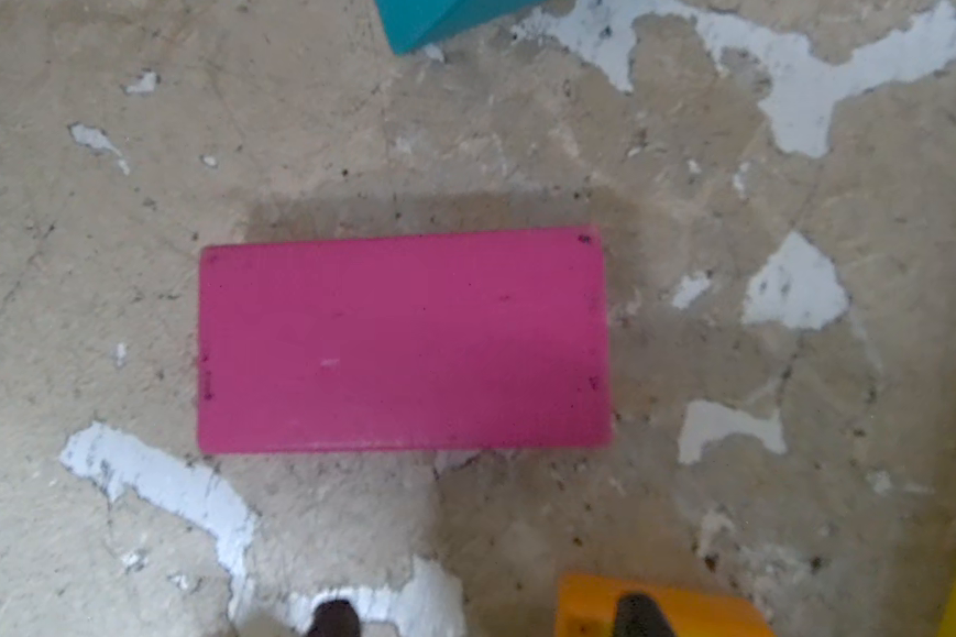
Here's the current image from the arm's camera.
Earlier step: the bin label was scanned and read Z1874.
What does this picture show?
A pink rectangular block lies on a worn, beige-grey surface with patches of white, with parts of other colourful objects at the edges.
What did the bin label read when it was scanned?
Z1874
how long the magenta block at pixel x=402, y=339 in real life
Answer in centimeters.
6 cm
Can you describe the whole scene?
A rectangular block with a few dark scuffs near its corners sits near the middle of a mottled beige surface with irregular white patches. Part of a teal object shows at the top edge, an orange one at the bottom, and a sliver of yellow at the lower right. Two dark tips, probably the gripper's, poke in from the bottom edge.
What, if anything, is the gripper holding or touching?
The gripper does not appear to be holding anything.
